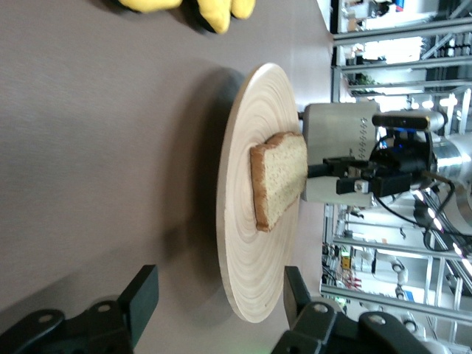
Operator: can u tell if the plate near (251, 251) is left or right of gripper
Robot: right
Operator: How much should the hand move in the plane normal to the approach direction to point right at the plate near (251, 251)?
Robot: 2.6 centimeters right, then 4.4 centimeters down
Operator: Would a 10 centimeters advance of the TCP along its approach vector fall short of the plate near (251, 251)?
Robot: yes
